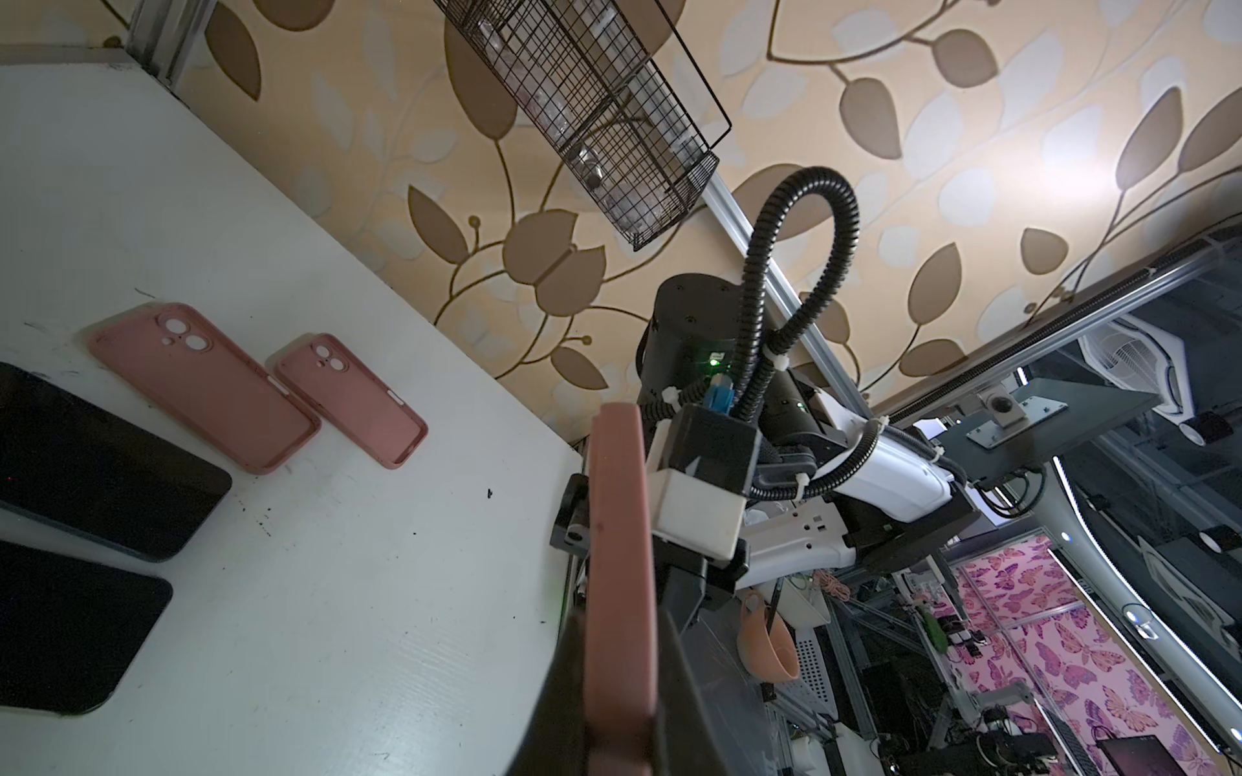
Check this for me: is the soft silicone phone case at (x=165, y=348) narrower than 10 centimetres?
Yes.
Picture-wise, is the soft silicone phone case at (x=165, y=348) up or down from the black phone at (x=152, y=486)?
up
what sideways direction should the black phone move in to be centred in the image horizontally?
right
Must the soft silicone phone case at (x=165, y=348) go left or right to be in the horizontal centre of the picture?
right
